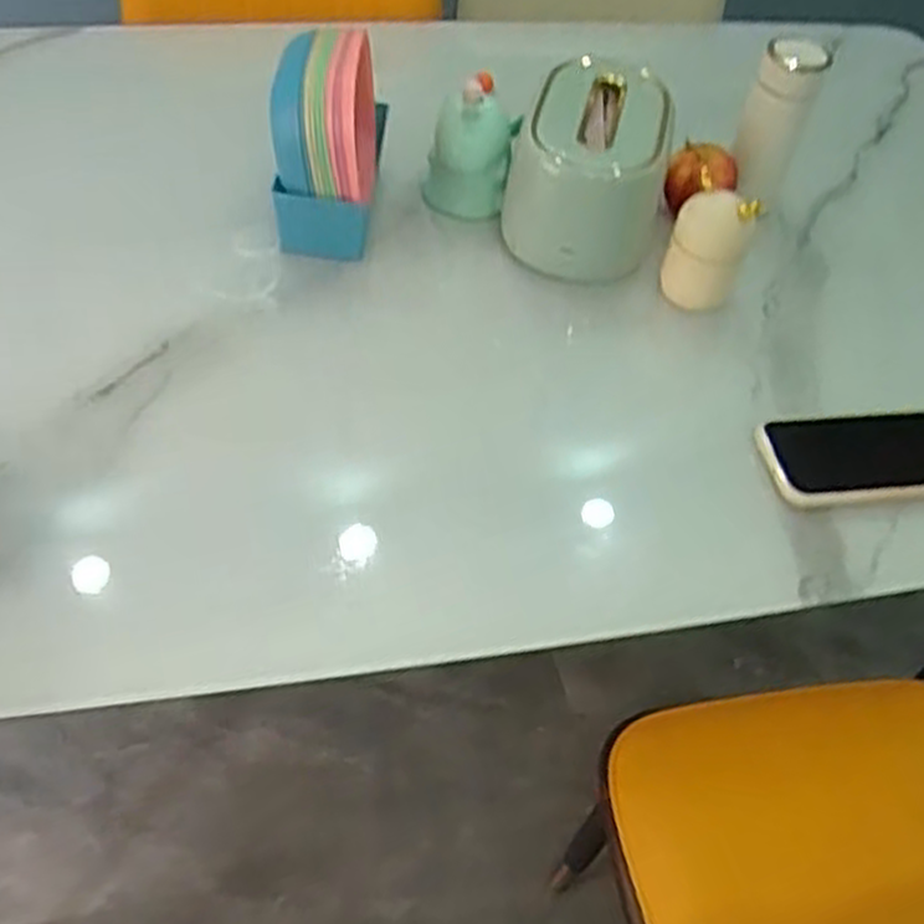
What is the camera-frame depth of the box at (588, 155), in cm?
84.3
